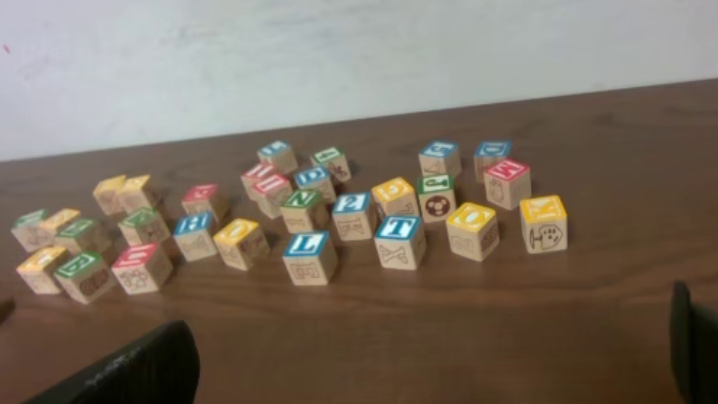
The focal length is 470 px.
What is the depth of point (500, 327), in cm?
30.5
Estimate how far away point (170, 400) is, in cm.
8.3
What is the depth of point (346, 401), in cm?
27.9
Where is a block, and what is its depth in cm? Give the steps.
Location: (474, 235)
Edges: (472, 203), (472, 258)
Apparent size = 258 - 203 = 55 px
Real size ≈ 4.3 cm
Distance from the camera = focal length × real size / apparent size = 470 × 4.3 / 55 = 36.7 cm
